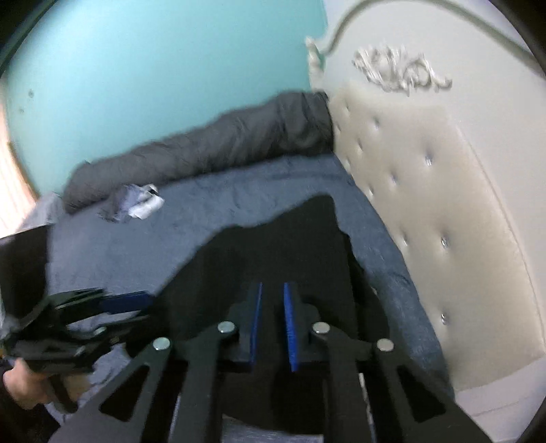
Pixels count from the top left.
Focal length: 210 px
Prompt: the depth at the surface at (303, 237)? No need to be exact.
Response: 21 centimeters

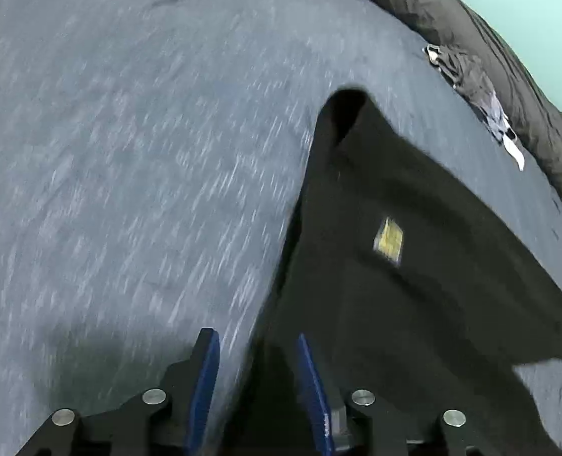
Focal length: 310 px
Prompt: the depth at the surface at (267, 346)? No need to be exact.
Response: 17 centimeters

